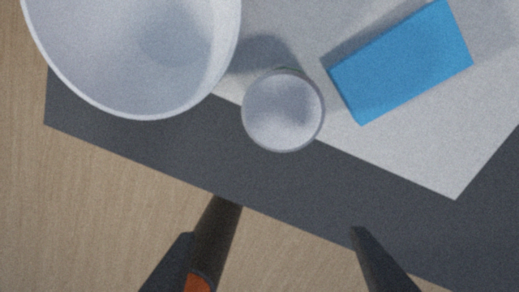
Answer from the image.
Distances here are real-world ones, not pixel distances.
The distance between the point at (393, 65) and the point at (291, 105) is 5.2 inches.
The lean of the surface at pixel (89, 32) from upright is 30°.
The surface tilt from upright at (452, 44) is 90°.
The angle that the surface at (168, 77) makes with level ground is 52°.
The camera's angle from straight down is 20°.
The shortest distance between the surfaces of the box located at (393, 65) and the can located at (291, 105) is 0.8 inches.
